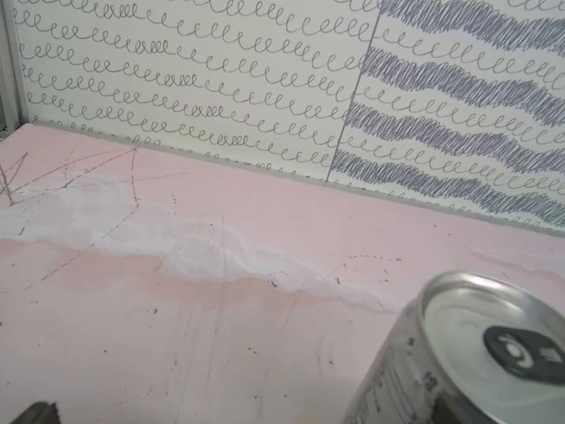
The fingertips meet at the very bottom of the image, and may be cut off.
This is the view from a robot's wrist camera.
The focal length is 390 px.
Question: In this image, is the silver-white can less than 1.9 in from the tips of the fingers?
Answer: no

